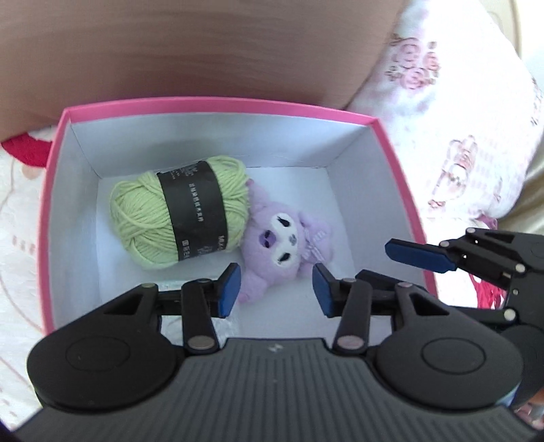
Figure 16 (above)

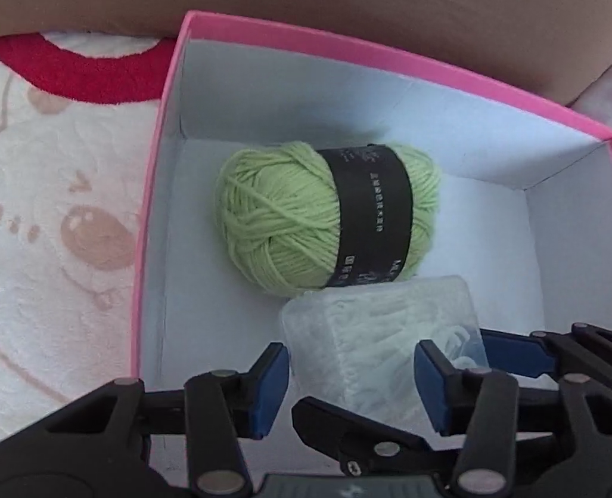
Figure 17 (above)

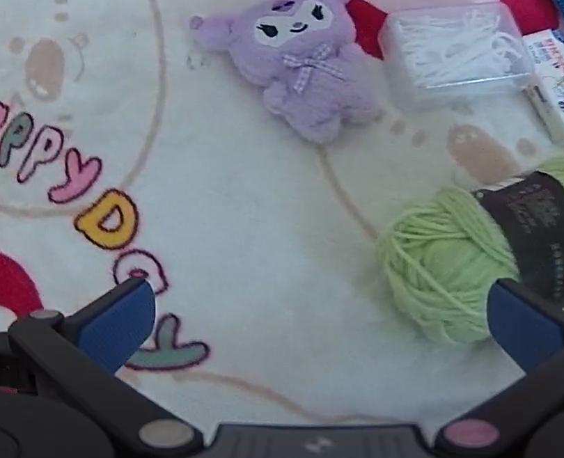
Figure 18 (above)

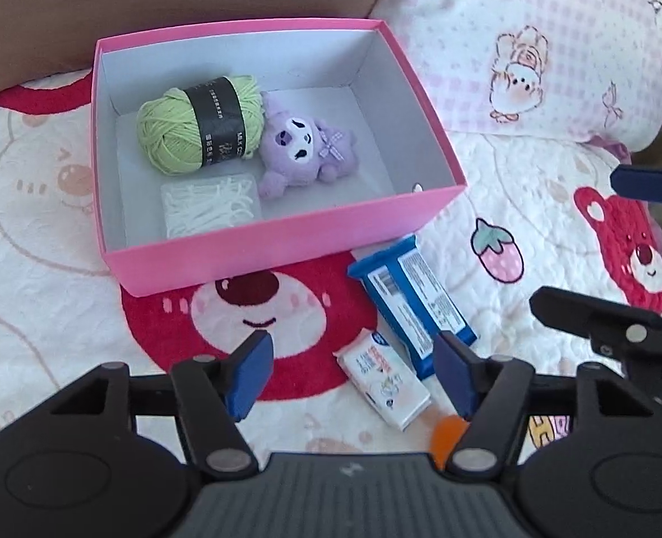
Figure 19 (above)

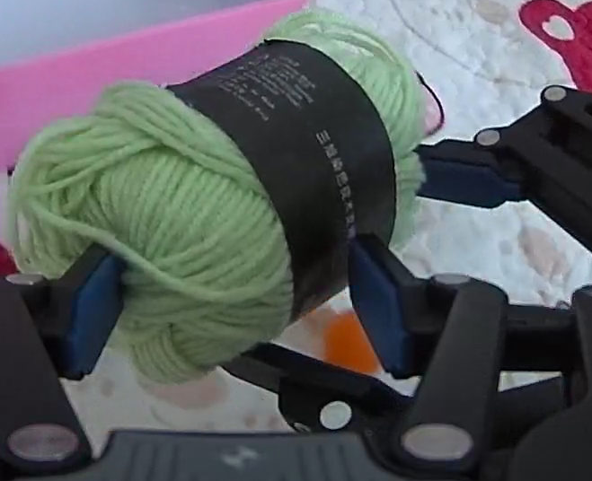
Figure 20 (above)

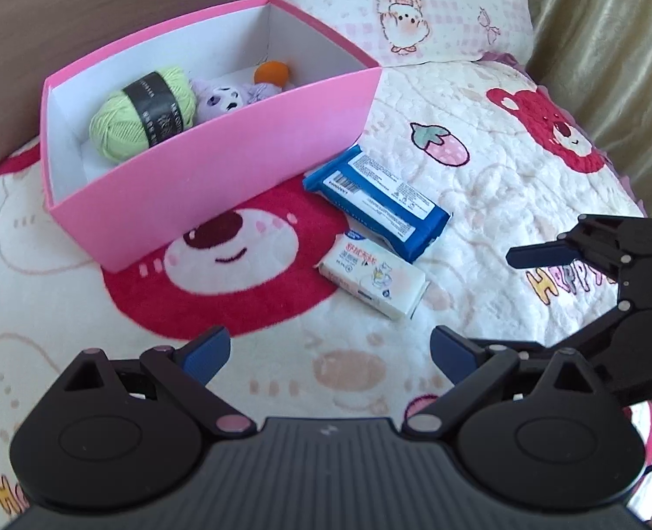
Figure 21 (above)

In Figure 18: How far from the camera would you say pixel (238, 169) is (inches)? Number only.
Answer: 11.7
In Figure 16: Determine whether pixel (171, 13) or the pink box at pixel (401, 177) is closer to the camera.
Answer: pixel (171, 13)
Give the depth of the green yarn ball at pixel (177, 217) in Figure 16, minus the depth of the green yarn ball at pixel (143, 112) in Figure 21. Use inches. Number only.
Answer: -3.1
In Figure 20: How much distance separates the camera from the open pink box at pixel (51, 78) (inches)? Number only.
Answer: 14.7
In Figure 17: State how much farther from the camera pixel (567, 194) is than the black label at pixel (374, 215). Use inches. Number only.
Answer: 3.3
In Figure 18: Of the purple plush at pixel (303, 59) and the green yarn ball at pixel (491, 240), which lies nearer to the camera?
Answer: green yarn ball
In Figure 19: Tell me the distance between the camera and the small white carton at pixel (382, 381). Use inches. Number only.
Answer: 13.5
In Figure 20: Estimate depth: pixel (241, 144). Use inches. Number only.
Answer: 5.8
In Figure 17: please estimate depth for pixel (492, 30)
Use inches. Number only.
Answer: 9.8
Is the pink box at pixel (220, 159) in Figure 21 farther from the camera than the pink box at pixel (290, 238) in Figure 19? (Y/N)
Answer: N
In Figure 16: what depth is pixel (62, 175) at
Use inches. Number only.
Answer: 5.1
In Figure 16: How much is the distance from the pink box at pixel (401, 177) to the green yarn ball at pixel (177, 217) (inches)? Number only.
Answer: 7.7
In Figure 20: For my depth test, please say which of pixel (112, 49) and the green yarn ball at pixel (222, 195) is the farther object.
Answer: pixel (112, 49)
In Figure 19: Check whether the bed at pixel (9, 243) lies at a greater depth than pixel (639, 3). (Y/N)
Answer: N
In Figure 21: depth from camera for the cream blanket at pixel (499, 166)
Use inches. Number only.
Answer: 13.9
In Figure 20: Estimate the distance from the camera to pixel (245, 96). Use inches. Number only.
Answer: 6.1
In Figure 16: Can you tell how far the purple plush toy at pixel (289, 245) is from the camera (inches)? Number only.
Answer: 8.8
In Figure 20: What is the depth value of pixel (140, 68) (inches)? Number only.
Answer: 16.1
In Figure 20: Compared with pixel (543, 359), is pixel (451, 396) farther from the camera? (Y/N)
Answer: N
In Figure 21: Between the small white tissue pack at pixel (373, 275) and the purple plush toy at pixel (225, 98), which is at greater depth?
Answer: purple plush toy
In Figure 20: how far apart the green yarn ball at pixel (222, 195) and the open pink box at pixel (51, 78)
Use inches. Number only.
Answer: 10.9
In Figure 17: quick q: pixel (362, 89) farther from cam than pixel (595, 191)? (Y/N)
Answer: N
